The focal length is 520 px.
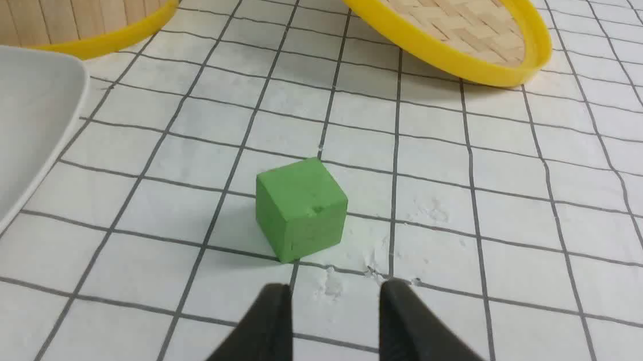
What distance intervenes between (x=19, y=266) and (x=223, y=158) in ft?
0.393

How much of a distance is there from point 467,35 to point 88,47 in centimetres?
28.7

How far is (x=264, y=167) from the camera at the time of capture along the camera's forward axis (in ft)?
1.009

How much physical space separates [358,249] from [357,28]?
9.46 inches

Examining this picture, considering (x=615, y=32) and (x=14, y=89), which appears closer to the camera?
(x=14, y=89)

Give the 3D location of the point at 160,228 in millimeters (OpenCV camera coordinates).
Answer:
(-82, 25, 266)

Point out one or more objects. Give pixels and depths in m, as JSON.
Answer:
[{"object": "green cube", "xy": [301, 208], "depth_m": 0.242}]

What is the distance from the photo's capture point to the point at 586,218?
307 mm

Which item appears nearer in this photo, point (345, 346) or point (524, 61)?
point (345, 346)

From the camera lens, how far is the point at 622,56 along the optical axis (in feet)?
1.517

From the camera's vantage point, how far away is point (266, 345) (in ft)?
0.284

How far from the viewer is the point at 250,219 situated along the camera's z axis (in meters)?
0.277

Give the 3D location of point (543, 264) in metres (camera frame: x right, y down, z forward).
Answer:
(0.117, 0.044, 0.277)

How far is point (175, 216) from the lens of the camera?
0.273 meters

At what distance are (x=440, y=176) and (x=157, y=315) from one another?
182mm

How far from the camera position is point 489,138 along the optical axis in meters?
0.354

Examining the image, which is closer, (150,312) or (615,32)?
(150,312)

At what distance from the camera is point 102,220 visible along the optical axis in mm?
266
